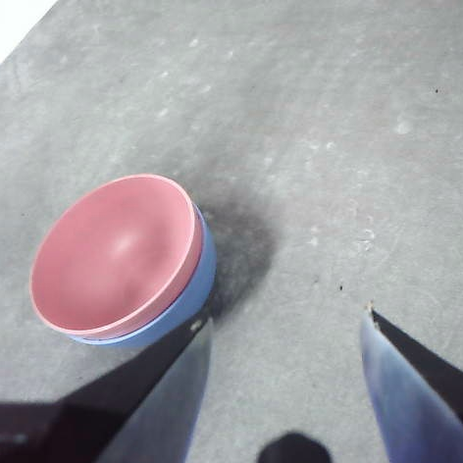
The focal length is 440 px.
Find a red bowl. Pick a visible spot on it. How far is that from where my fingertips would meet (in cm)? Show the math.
Where the fingertips would meet: at (287, 319), depth ≈ 13.4 cm
Red bowl: at (117, 259), depth ≈ 42.8 cm
Ahead = object depth - fingertip depth = 42.8 - 13.4 = 29.4 cm
Right of the fingertips ≈ -16.4 cm
Down from the fingertips ≈ -0.1 cm
Straight-line distance = sqrt(ahead^2 + right^2 + down^2) = sqrt(29.4^2 + (-16.4)^2 + (-0.1)^2) = 33.7 cm
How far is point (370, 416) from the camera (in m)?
0.323
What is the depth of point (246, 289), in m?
0.407
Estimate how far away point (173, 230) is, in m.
0.414
